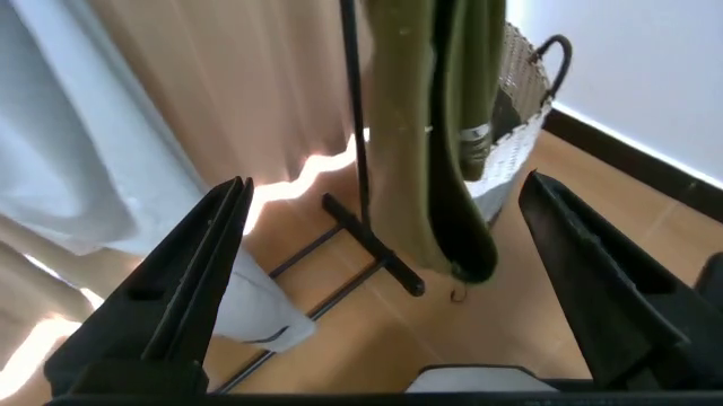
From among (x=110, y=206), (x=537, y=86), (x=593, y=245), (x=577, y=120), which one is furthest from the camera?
(x=577, y=120)

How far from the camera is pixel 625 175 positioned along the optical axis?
1106 mm

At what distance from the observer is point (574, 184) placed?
1090mm

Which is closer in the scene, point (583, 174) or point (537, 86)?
point (537, 86)

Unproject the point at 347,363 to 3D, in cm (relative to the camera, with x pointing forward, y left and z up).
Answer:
(80.5, 2.2, -35.5)

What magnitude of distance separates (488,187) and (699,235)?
745 mm

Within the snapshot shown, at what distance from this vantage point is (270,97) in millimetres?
874

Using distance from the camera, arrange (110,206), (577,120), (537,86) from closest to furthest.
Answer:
(110,206)
(537,86)
(577,120)

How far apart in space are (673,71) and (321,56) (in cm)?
91.0

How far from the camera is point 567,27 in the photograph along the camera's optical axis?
1083 mm

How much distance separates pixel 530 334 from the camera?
32.87 inches

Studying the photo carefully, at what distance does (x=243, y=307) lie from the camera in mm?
435

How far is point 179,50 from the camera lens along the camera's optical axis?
68.6cm

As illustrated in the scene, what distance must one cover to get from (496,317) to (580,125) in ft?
2.453

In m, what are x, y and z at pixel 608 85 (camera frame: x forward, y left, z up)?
(1.088, -0.747, 0.347)

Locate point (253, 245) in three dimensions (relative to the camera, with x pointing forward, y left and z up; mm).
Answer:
(1003, 282, -118)

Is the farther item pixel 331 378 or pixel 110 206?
pixel 331 378

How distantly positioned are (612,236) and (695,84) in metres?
1.163

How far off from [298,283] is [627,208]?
0.934 m

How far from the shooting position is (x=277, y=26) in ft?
2.565

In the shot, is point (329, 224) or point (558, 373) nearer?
point (558, 373)

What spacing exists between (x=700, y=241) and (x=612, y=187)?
0.799 feet

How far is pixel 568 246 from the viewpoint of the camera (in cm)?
12.1
